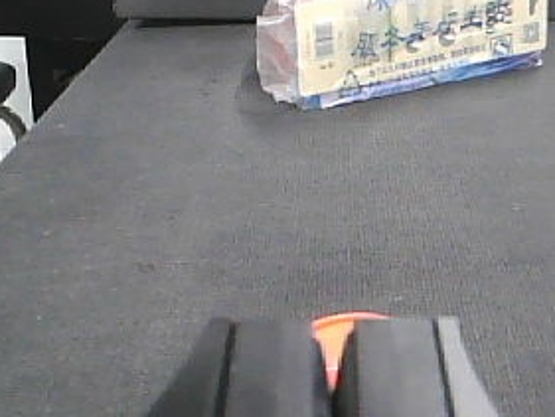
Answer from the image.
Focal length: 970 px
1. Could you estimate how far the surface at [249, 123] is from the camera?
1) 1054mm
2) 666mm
2
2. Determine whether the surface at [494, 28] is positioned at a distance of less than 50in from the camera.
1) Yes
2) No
1
